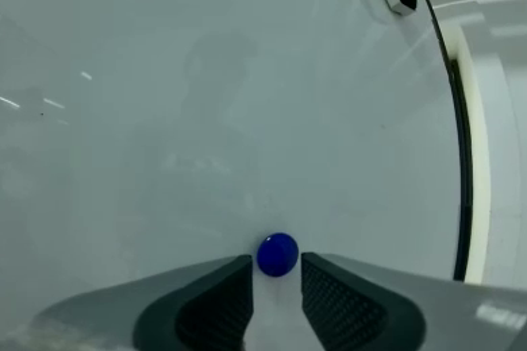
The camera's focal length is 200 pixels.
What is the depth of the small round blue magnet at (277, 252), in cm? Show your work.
Physical size ≈ 2.7 cm
Edges: (277, 232), (277, 276)
Size in pixels = 276 − 232 = 44 px
Depth = focal length × physical size / size in pixels = 200 × 2.7 / 44 = 12.3 cm
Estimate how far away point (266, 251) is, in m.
0.116
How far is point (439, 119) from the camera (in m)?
0.265
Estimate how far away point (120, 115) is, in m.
0.100
